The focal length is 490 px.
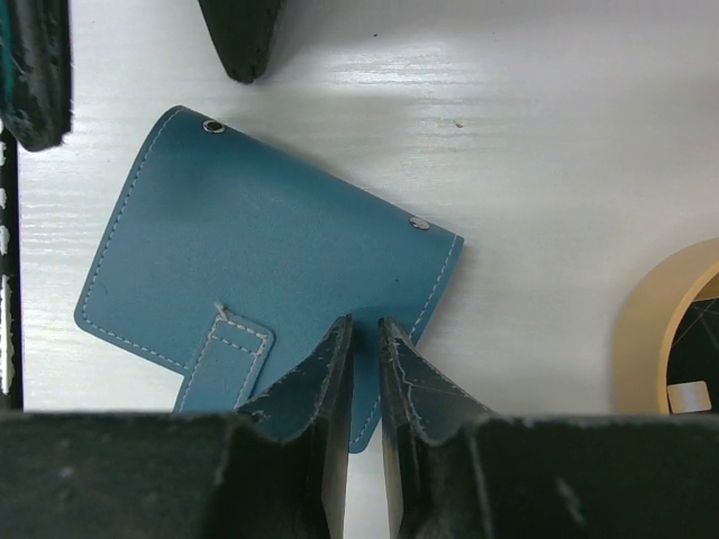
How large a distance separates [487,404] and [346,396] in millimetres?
64

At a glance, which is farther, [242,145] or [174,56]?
[174,56]

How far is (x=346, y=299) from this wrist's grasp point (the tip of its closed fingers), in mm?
10

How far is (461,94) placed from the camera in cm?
16.5

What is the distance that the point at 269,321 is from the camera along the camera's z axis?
0.499 feet

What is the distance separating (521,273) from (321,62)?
0.334 ft

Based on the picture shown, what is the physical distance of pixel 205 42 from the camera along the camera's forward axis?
0.589 ft

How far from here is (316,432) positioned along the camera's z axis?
0.221 ft

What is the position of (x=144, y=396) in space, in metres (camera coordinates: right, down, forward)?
(-0.082, 0.049, 0.187)

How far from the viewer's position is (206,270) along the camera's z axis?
152mm

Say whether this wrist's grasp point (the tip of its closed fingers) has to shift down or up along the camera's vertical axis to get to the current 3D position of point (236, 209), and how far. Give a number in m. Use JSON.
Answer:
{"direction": "up", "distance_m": 0.036}

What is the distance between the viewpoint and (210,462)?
34 millimetres

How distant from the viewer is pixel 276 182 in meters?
0.152

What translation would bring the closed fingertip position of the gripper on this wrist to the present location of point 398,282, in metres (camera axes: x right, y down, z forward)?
(0.010, -0.013, 0.001)

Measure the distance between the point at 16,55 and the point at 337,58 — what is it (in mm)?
101

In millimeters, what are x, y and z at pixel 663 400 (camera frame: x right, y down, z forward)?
(75, 32, 116)

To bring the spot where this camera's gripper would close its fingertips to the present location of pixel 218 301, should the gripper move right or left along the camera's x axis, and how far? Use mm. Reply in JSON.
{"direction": "left", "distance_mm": 46}

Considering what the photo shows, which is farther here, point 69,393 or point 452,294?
point 69,393

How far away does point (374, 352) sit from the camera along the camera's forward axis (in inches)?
5.94

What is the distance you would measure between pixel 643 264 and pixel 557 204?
3.4cm

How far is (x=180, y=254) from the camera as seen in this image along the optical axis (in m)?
0.152

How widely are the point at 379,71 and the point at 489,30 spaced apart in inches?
1.55

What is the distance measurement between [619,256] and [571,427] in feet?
0.473

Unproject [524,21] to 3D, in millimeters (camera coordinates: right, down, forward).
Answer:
(55, -83, 161)
